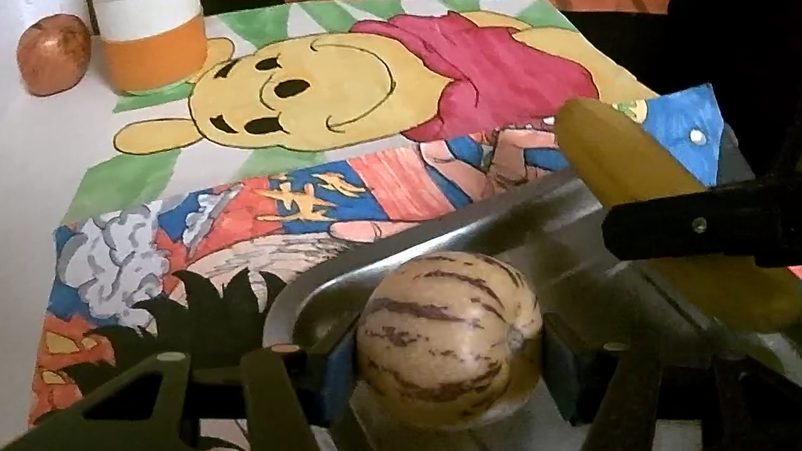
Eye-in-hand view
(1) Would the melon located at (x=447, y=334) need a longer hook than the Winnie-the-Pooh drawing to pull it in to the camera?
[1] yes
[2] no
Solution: 2
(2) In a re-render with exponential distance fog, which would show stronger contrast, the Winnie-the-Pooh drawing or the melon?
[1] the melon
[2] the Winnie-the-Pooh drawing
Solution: 1
